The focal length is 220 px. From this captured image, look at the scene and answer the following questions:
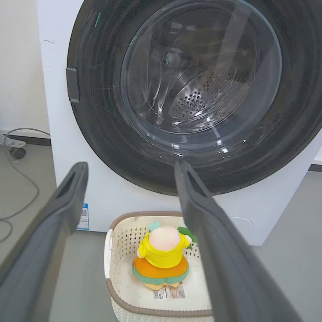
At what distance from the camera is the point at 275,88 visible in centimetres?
45.6

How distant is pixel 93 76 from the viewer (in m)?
0.394

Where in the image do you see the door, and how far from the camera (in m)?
(102, 134), 0.453 m

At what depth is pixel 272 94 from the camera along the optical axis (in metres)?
0.464

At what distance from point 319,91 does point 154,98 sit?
0.312m

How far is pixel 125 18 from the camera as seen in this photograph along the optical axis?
1.162 ft

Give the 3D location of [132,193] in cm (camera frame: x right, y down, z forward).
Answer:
(-7.7, 8.7, 57.8)

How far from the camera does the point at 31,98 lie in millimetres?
965

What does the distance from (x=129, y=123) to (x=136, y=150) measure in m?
0.062

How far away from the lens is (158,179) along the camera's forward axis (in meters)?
0.518

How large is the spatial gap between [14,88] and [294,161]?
3.681 ft

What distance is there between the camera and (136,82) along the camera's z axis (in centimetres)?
46.0

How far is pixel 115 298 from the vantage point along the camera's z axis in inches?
15.46

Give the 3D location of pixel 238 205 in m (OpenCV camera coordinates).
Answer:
(0.206, 0.121, 0.612)

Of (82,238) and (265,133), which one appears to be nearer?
(265,133)

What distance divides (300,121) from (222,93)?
15.9cm

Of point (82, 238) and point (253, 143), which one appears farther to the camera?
point (82, 238)

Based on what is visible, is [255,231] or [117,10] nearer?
[117,10]
